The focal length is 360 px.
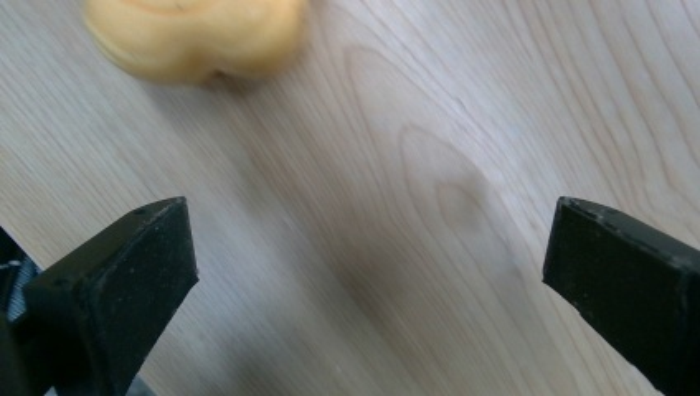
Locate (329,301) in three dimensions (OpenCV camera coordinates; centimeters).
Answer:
(-0.7, 3.5, 12.2)

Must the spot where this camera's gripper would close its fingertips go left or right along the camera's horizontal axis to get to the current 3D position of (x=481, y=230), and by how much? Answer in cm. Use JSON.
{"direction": "right", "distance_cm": 3.5}

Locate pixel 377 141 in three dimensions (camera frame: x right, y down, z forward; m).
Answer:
(0.009, -0.018, 0.113)

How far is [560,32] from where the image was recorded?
0.108m

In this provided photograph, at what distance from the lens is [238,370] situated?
0.415ft

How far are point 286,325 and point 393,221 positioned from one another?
0.170 ft

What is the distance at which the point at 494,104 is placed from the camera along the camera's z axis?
0.111 m

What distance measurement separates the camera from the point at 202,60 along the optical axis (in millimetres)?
83

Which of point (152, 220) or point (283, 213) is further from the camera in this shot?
point (283, 213)

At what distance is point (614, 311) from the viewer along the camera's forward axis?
0.232 ft

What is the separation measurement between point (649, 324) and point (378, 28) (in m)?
0.097

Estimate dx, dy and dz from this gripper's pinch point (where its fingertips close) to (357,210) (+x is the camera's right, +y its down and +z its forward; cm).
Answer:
(-0.6, -0.5, 0.5)

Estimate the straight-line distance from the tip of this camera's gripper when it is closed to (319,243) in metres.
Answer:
0.021

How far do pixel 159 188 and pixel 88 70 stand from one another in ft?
0.135

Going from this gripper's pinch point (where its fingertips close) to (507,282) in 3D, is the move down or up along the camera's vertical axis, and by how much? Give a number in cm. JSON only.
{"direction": "down", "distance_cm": 2.0}

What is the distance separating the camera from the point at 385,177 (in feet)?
0.378

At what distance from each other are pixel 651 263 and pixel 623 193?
0.221ft

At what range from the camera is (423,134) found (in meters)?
0.113

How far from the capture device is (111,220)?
0.117 meters

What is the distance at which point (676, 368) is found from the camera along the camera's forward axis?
0.060m

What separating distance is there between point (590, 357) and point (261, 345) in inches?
4.58

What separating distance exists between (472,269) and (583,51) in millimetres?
76

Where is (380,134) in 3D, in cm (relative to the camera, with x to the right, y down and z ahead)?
(1.0, -2.0, 11.3)

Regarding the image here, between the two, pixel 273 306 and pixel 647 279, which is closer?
pixel 647 279
